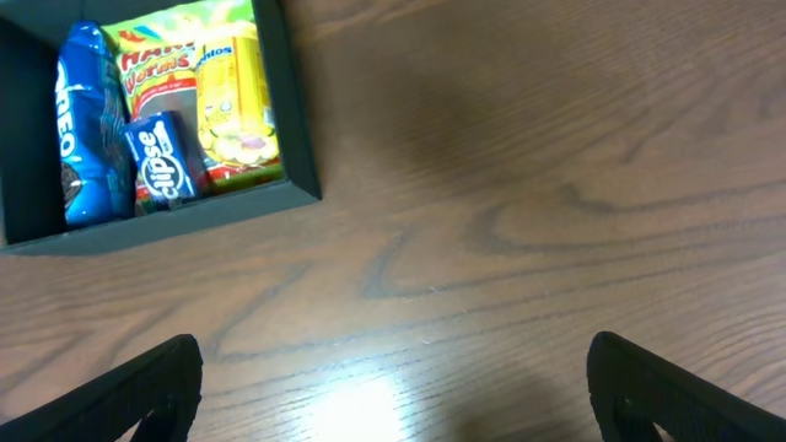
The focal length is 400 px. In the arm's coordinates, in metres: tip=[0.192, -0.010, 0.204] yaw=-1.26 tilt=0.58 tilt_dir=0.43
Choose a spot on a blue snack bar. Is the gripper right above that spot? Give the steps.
Blue snack bar: at (167, 189)
Spot straight below the gripper: (412, 305)
Error right in the image ~ -0.177 m
Error up in the image ~ 0.084 m
Image right, in the arm's axes = (cos(yaw), sin(yaw)) = (cos(-1.26), sin(-1.26)) = (0.306, -0.952)
Image up, in the arm's axes = (-sin(yaw), cos(yaw)) = (0.952, 0.306)
Move = error right * image right + error up * image up = -0.177 * (0.306, -0.952) + 0.084 * (0.952, 0.306) = (0.026, 0.194) m
Goal = tip + move = (0.192, -0.010) + (0.026, 0.194) = (0.218, 0.184) m
Distance to move = sqrt(0.026**2 + 0.194**2) = 0.196 m
Lined up (within 0.02 m)? 0.196 >= 0.02, so no
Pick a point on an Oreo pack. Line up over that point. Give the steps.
Oreo pack: at (89, 100)
Spot straight below the gripper: (412, 305)
Error right in the image ~ -0.253 m
Error up in the image ~ 0.159 m
Image right, in the arm's axes = (cos(yaw), sin(yaw)) = (cos(-1.26), sin(-1.26)) = (0.306, -0.952)
Image up, in the arm's axes = (-sin(yaw), cos(yaw)) = (0.952, 0.306)
Move = error right * image right + error up * image up = -0.253 * (0.306, -0.952) + 0.159 * (0.952, 0.306) = (0.074, 0.290) m
Goal = tip + move = (0.192, -0.010) + (0.074, 0.290) = (0.266, 0.280) m
Distance to move = sqrt(0.074**2 + 0.290**2) = 0.299 m
Lined up to begin with (within 0.02 m)? 0.299 >= 0.02, so no
